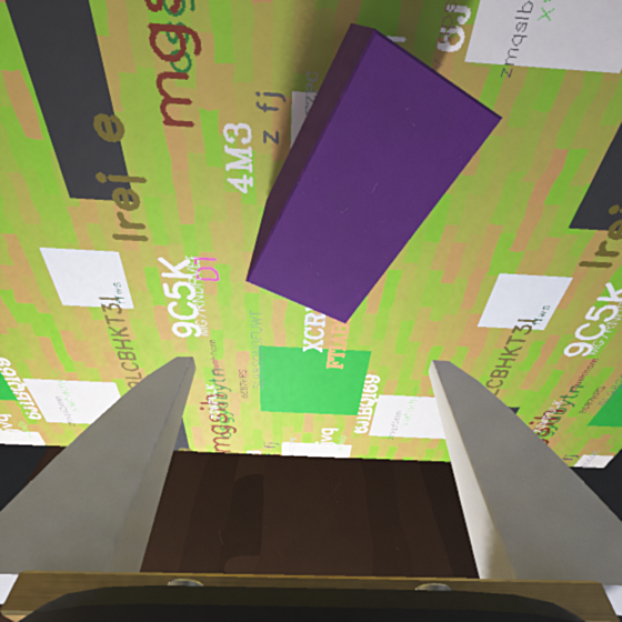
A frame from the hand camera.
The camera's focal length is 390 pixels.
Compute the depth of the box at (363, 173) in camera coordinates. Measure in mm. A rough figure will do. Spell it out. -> One hundred twenty millimetres
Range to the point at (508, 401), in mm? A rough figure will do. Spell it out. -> Three hundred eleven millimetres
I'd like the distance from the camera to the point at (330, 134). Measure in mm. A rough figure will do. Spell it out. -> One hundred thirteen millimetres
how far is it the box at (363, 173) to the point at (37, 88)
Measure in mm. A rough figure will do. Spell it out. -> One hundred sixty-six millimetres
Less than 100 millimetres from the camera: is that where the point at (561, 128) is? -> No
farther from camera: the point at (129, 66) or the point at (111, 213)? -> The point at (111, 213)
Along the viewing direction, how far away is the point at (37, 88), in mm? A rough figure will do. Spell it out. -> One hundred seventy-nine millimetres
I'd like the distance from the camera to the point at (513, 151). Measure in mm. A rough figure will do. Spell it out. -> One hundred ninety-four millimetres
